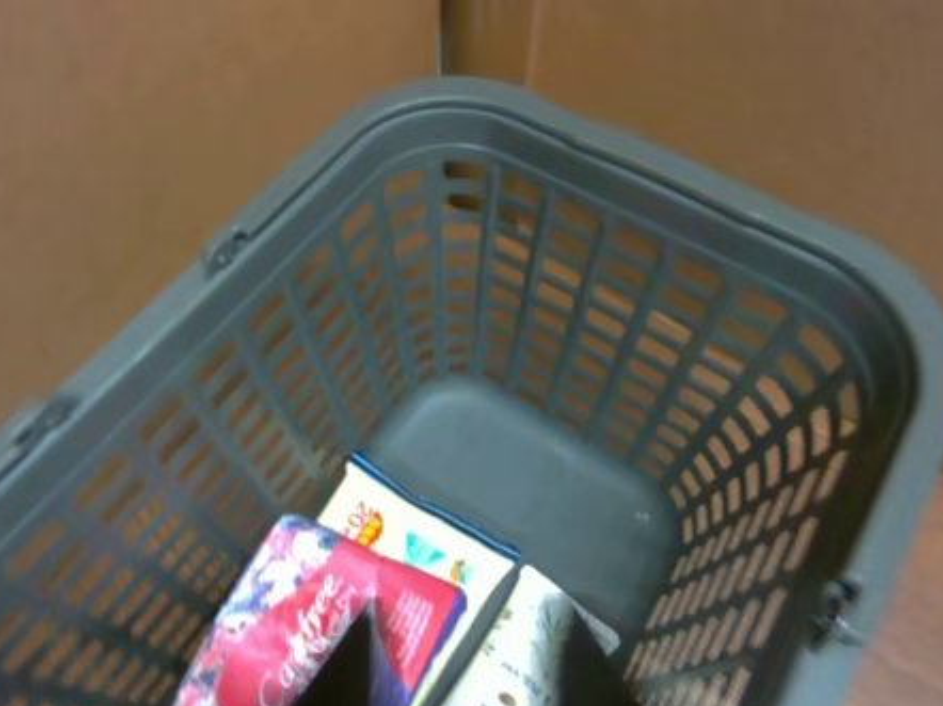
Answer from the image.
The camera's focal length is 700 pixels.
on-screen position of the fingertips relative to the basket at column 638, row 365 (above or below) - Below
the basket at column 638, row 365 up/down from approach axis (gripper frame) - Down 0.108 m
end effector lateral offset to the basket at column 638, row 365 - Right 0.115 m
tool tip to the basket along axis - 0.327 m
